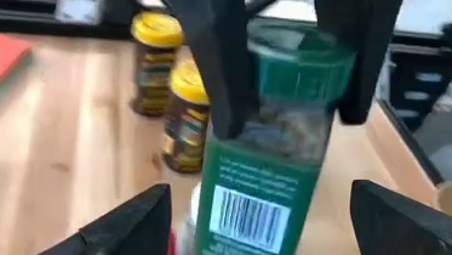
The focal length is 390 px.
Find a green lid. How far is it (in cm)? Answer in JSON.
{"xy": [305, 63], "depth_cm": 11.7}
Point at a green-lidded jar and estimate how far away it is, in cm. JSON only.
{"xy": [262, 166], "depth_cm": 13.5}
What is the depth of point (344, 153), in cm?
47.5
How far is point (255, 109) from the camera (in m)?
0.127
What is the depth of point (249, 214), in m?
0.145
